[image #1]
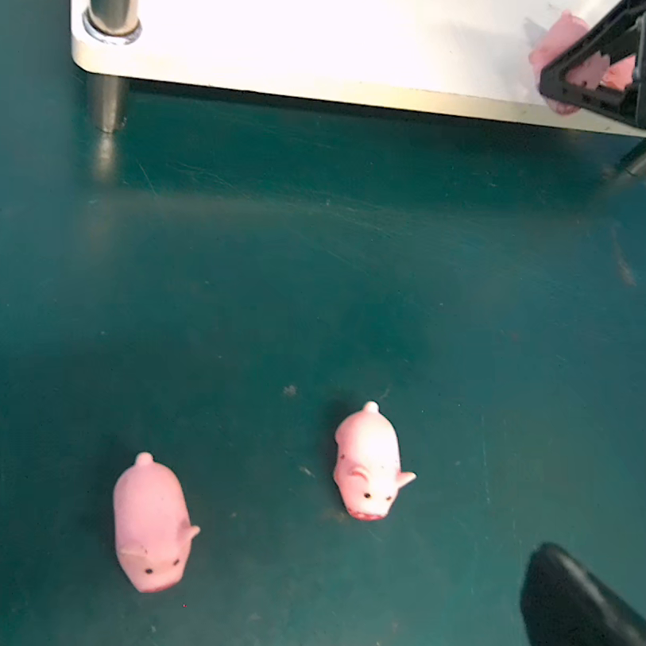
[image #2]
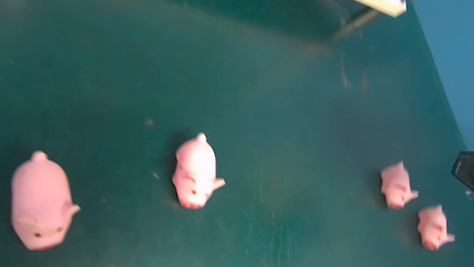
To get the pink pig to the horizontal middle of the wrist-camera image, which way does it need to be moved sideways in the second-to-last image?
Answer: Right
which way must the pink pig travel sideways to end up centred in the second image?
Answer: Right
